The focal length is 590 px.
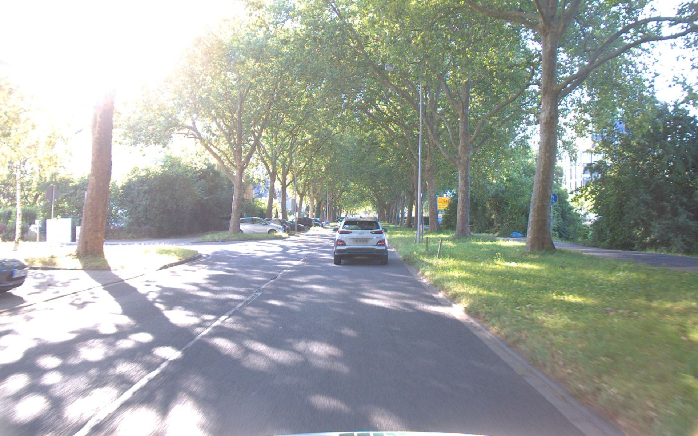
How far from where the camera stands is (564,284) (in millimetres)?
11392

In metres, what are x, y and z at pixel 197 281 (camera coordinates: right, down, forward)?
(-3.79, 1.53, 14.12)

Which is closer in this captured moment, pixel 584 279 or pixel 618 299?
pixel 618 299

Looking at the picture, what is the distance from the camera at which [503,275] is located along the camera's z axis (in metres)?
13.1

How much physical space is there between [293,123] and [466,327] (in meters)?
58.6

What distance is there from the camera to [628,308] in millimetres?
8236

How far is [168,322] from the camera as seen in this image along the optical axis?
334 inches

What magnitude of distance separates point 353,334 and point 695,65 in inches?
668

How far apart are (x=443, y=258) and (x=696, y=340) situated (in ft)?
39.4

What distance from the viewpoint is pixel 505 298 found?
31.9ft

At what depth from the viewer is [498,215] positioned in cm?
4808

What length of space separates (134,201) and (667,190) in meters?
34.3

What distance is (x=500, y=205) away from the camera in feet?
156

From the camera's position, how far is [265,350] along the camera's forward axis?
6.76 m

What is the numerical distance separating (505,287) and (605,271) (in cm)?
349

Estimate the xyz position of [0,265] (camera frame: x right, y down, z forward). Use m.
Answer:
(-2.68, 0.37, 4.44)

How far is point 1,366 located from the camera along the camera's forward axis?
4285mm

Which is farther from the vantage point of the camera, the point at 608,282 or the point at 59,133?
the point at 59,133

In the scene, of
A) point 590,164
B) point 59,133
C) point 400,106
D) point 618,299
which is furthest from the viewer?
point 400,106

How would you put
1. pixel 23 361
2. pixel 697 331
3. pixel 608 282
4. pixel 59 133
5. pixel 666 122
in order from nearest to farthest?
pixel 23 361, pixel 697 331, pixel 608 282, pixel 59 133, pixel 666 122

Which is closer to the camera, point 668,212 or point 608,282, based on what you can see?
point 608,282

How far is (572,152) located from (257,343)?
3531cm

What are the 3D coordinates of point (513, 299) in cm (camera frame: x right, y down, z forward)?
(257, 131, 949)
